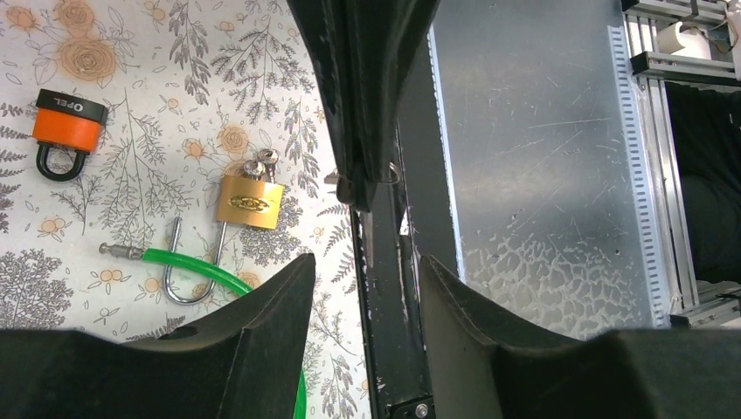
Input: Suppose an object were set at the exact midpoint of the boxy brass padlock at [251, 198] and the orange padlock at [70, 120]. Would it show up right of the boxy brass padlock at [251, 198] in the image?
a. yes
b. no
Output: b
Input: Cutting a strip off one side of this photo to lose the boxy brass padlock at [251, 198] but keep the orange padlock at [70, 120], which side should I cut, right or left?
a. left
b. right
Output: b
